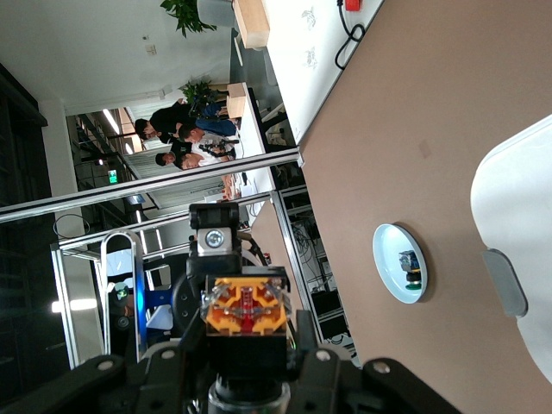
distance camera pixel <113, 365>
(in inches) Depth: 4.3 in.
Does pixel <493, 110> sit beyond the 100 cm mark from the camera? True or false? False.
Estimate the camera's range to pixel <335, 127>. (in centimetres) The depth is 94.4 cm.
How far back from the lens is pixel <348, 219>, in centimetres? Around 99.9 cm.
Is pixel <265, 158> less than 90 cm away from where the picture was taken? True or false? False.
